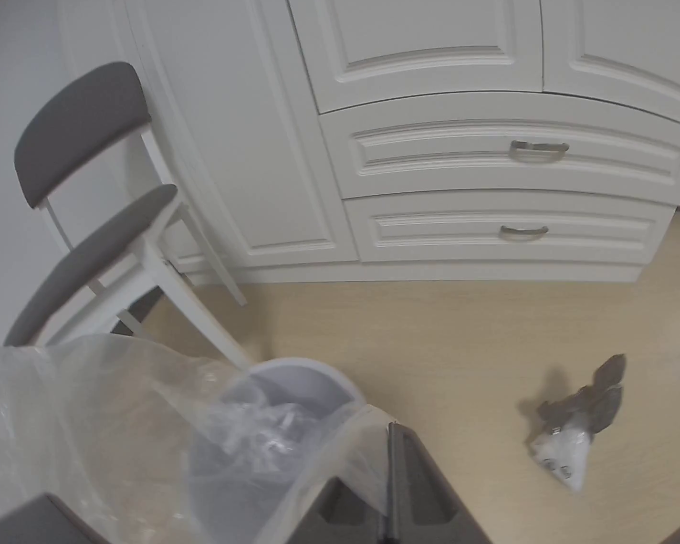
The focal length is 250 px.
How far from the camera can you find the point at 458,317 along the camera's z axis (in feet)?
1.729

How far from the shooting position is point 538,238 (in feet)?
1.472

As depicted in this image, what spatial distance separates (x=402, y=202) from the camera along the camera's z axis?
0.511 metres

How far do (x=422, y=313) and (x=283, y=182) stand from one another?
45.1cm

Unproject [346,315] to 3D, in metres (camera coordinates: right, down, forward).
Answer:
(0.016, 0.111, 0.640)

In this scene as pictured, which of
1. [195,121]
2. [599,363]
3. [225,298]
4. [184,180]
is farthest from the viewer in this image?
[225,298]

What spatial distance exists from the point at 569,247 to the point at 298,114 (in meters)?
0.652

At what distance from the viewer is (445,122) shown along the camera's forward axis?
37.8 cm

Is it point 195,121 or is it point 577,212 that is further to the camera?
point 195,121

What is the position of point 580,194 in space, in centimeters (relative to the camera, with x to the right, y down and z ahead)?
(46.8, -17.3, 34.8)

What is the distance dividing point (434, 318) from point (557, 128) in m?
0.468

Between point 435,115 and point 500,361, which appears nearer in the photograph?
point 435,115

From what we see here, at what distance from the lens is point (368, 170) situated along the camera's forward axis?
48.6cm

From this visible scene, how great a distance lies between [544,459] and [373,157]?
611 millimetres

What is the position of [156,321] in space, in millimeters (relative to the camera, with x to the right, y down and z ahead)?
(-778, 183, 922)

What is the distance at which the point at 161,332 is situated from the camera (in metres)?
0.850

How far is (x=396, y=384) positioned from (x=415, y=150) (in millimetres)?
453

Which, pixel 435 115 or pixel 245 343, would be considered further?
pixel 245 343

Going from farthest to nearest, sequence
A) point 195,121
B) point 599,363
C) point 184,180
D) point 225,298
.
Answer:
point 225,298 → point 184,180 → point 195,121 → point 599,363

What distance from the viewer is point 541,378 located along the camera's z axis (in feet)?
1.150

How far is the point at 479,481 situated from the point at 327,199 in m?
0.624

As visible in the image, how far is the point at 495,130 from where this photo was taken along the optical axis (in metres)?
0.352
